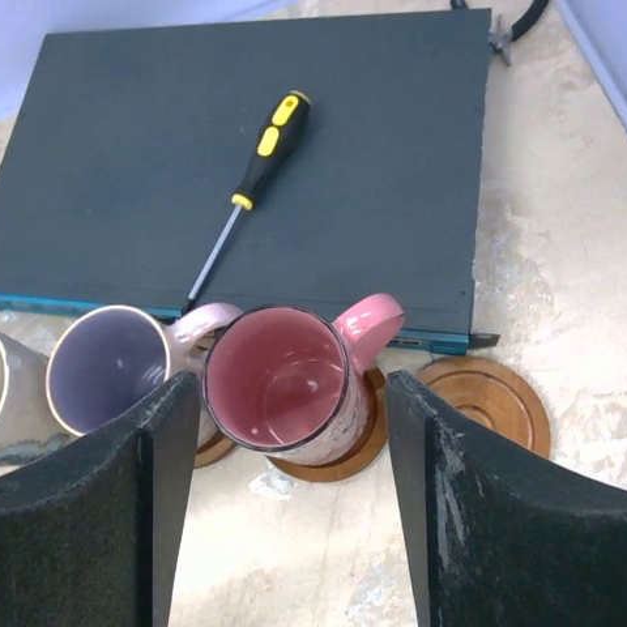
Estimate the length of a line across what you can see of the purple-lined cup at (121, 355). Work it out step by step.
True size ≈ 12.5 cm
Edge pixels: (47, 393), (224, 304)
Size in the image = √((224 - 47)² + (393 - 304)²) = 198 px
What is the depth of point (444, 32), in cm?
47.0
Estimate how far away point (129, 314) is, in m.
0.364
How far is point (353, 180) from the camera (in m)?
0.447
